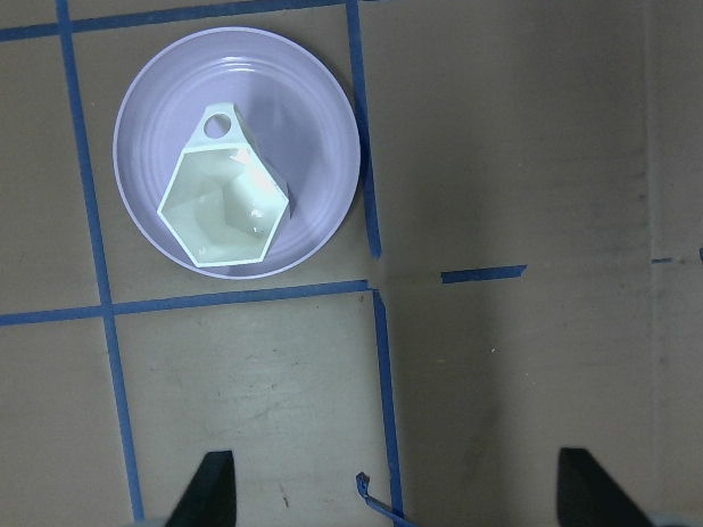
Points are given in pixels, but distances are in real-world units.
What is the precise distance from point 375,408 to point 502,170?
23.6 cm

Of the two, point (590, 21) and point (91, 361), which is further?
point (91, 361)

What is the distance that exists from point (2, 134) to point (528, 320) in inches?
18.93

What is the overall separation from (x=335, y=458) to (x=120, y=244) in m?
0.270

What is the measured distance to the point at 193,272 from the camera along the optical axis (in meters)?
0.463

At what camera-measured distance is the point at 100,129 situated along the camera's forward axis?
0.449 m

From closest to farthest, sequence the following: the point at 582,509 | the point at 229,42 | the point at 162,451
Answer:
the point at 582,509 < the point at 229,42 < the point at 162,451

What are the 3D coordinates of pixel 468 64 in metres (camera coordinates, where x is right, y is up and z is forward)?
(0.097, 0.165, 0.434)

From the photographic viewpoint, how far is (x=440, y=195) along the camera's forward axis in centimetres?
44.8

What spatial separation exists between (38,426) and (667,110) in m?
0.619

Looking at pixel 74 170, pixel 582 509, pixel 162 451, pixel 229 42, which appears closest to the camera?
pixel 582 509

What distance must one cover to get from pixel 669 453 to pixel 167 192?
0.481 metres

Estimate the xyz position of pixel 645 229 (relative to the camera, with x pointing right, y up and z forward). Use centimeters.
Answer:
(25.2, 2.9, 44.7)

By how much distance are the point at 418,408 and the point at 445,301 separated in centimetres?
10.1

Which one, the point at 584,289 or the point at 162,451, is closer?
the point at 584,289

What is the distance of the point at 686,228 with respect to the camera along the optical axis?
44.6 cm

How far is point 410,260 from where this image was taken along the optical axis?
1.495 feet

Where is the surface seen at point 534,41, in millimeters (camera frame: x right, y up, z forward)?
(150, 183, 430)

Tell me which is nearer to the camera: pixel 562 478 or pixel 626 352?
pixel 562 478

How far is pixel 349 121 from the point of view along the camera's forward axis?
42.5 centimetres

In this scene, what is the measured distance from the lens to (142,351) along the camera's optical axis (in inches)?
18.62

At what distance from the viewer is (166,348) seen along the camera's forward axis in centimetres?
47.2

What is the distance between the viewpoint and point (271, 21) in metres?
0.434
